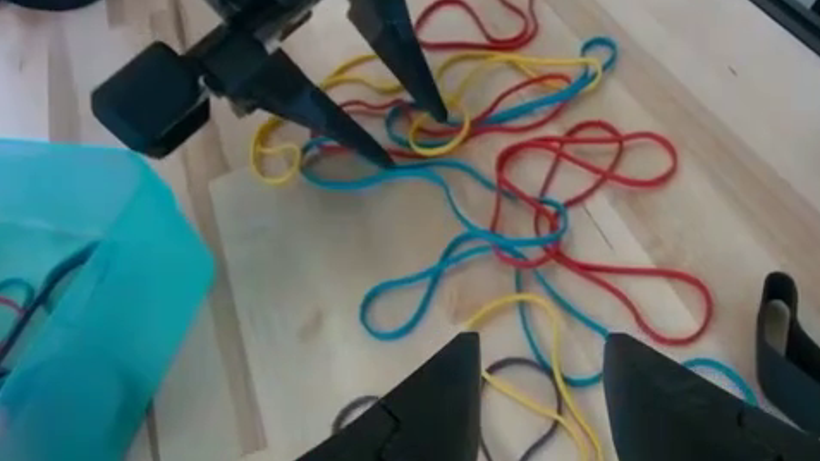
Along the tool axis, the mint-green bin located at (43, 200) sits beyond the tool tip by 16.9 centimeters.
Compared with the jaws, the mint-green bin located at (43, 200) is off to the left.
